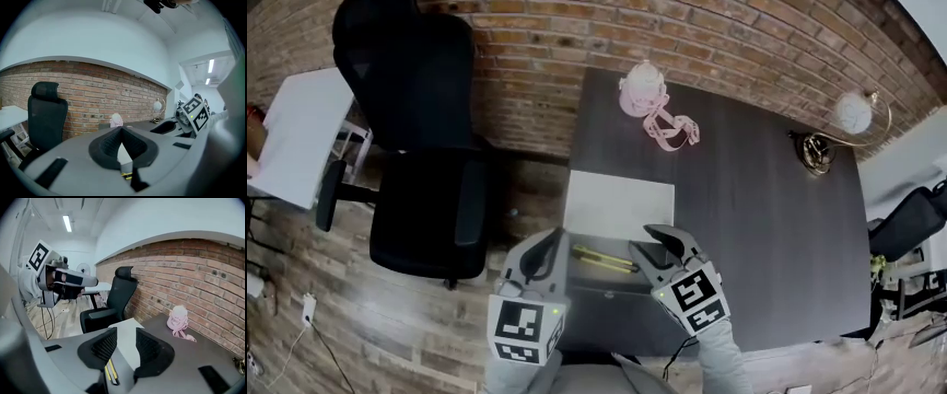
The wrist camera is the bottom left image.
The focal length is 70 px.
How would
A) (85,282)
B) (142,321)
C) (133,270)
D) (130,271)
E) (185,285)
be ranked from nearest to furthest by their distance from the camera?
(85,282), (185,285), (130,271), (142,321), (133,270)

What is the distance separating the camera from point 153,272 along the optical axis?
0.614 m

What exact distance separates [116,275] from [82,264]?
3.015 metres

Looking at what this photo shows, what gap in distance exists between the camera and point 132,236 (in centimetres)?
64.0

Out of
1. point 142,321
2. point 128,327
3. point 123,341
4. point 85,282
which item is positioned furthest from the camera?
point 142,321

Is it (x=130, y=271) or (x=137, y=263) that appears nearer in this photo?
(x=130, y=271)

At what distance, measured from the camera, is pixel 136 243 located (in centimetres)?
64.2

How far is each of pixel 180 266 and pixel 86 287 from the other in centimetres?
126.5

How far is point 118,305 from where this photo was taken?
33.00 inches

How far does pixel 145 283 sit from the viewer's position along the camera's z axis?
28.39 inches

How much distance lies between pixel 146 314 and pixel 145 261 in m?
0.626

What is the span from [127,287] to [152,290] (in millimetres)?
294

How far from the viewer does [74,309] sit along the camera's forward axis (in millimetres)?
1635

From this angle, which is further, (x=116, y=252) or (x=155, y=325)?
(x=116, y=252)

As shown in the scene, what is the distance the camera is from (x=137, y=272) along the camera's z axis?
819 mm

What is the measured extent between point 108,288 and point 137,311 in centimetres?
69.6

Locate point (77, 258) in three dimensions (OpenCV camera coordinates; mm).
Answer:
(-2401, -1934, 2868)

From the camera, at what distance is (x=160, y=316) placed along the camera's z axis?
49.2 cm

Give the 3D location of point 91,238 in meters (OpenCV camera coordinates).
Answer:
(-1.768, -3.131, 2.791)

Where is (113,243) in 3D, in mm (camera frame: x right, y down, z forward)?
(-189, -1039, 1105)

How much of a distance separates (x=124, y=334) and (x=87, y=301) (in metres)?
2.317

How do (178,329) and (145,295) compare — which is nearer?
(178,329)

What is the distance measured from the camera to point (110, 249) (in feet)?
4.077
